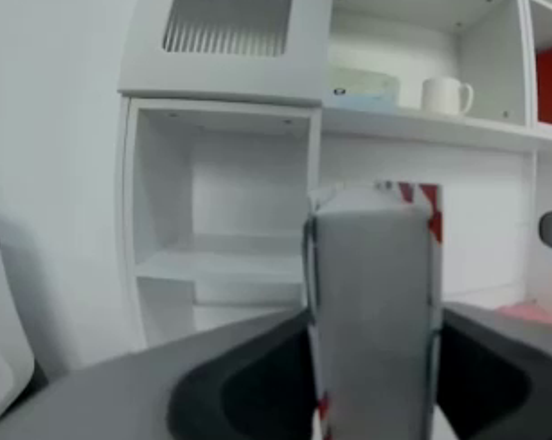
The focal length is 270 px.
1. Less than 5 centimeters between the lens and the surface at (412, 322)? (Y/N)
N
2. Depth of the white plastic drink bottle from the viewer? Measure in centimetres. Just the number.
not found
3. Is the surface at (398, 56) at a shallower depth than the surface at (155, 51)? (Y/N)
N
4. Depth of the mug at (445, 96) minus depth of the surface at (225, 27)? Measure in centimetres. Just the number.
5.8
